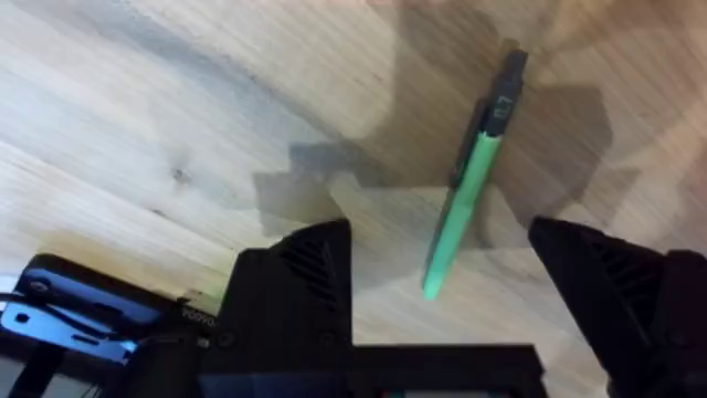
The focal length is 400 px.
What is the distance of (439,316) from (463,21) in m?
0.182

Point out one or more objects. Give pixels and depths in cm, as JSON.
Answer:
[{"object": "green pen", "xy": [470, 189], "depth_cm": 18.7}]

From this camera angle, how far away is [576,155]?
0.185 meters

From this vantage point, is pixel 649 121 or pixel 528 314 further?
pixel 528 314

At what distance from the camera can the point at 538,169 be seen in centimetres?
18.9

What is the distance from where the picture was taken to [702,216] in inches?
8.32

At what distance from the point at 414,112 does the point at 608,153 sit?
94 millimetres

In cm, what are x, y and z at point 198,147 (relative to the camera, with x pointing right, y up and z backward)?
(-6.7, 2.4, -17.6)

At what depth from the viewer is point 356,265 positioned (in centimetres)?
22.8

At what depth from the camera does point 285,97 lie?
0.535ft

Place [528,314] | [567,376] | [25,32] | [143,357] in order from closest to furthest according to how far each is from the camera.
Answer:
[25,32]
[143,357]
[528,314]
[567,376]

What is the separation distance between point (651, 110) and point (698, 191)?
64mm

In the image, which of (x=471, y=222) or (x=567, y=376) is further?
(x=567, y=376)

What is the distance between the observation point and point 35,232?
205 mm

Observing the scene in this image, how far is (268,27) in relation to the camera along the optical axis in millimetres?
146

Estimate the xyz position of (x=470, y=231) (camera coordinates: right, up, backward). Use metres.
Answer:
(0.064, -0.015, -0.214)

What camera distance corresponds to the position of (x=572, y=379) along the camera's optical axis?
32.0 centimetres

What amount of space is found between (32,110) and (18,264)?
0.348ft
